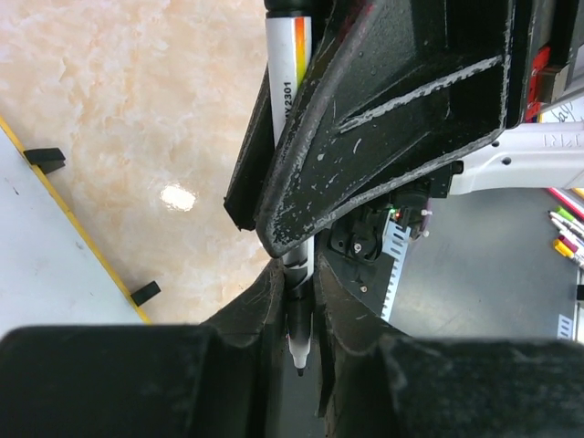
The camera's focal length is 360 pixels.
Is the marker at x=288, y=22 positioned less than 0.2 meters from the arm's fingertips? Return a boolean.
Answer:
true
